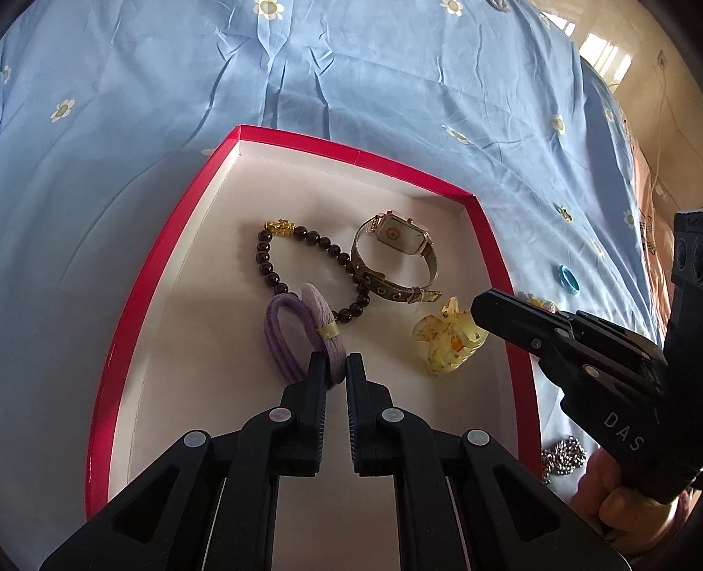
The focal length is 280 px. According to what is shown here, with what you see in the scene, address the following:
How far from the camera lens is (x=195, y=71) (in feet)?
0.767

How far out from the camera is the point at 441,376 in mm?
147

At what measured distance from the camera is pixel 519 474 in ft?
0.160

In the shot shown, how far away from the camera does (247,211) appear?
0.166 meters

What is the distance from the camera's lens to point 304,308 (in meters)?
0.126

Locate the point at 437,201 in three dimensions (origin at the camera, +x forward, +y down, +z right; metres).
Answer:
(0.230, -0.073, 0.076)

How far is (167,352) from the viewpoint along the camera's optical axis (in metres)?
0.107

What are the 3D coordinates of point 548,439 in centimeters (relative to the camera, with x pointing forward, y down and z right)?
(13.9, 10.8, 14.4)

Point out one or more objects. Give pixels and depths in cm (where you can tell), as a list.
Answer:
- red-rimmed box (167, 246): 11.4 cm
- silver chain (563, 459)
- bow (303, 327): 12.9 cm
- gold watch (401, 232): 18.1 cm
- dark bead bracelet (267, 264)

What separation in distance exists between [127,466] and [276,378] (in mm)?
86

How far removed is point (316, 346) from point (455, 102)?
17.16 inches

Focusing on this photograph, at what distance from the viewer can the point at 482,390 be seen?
0.490 feet

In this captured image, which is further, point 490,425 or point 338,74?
point 338,74

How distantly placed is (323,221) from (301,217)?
1.5 centimetres

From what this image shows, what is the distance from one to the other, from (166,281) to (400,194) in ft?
0.616

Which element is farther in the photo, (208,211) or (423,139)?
(423,139)

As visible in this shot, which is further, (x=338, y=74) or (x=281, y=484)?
(x=338, y=74)

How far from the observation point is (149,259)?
100mm
